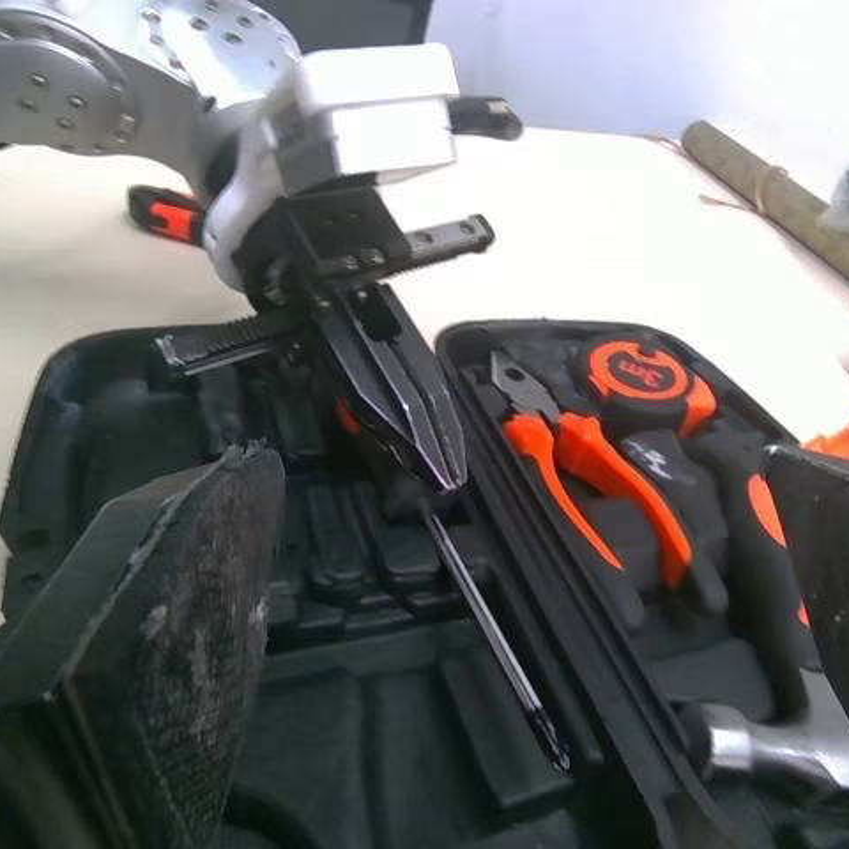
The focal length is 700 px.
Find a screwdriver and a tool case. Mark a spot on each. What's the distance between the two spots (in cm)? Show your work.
Screwdriver: at (538, 720), depth ≈ 18.8 cm
Tool case: at (386, 734), depth ≈ 18.0 cm
Gap across the image ≈ 4.0 cm
Depth gap = 18.8 - 18.0 = 0.8 cm
Distance = √(gap across the image² + depth gap²) = √(4.0² + 0.8²) = 4.1 cm
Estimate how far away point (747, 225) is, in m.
0.671
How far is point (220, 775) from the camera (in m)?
0.070
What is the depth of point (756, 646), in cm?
22.4
